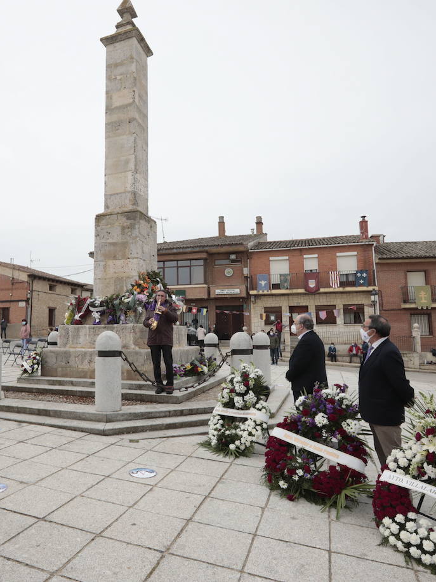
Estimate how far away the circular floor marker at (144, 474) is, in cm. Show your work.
Edge pixels: (128, 473), (157, 473)
Physical size parallel to the image plane ≈ 30.1 cm
Size in pixels = 157 − 128 = 29 px
Focal length ≈ 410 px
Depth = focal length × physical size ÷ size in pixels = 410 × 30.1 ÷ 29 = 425.6 cm
